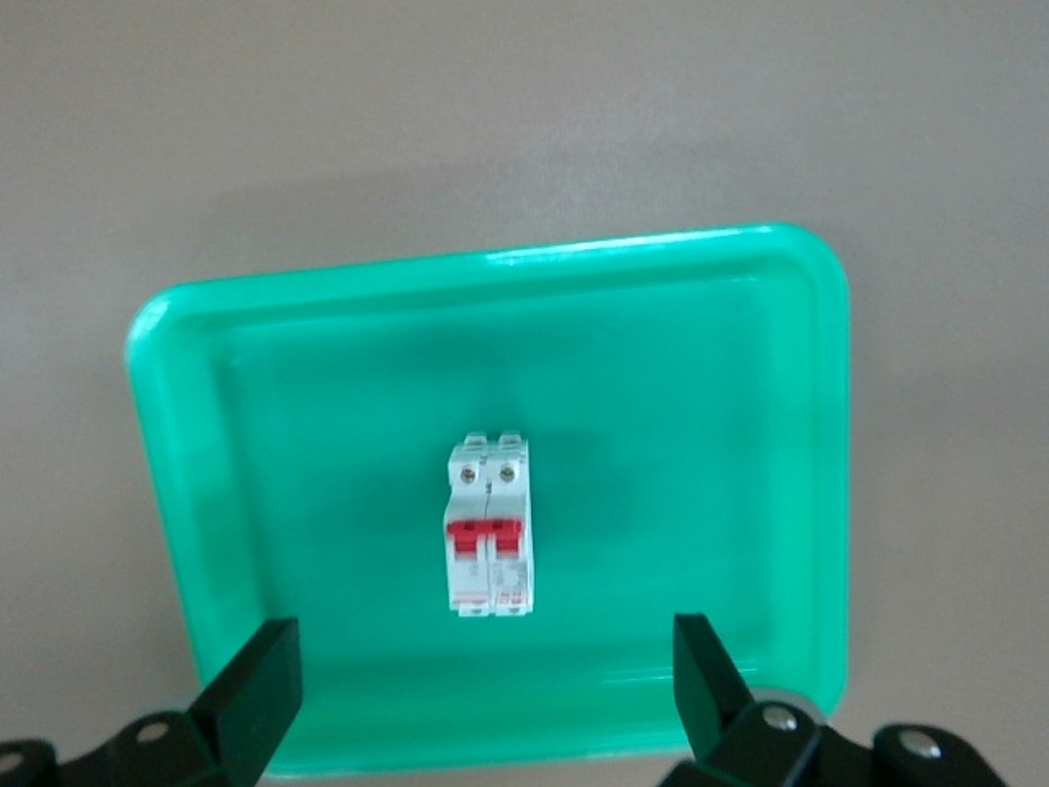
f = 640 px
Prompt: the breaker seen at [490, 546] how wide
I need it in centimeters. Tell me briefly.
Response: In reality, the breaker seen at [490, 546] is 3.6 centimeters wide.

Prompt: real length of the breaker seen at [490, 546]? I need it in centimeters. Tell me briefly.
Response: Measured end to end, the breaker seen at [490, 546] is approximately 8.4 centimeters.

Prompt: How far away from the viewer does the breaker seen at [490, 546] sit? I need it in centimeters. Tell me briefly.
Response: From the lens, the breaker seen at [490, 546] is about 27.3 centimeters away.

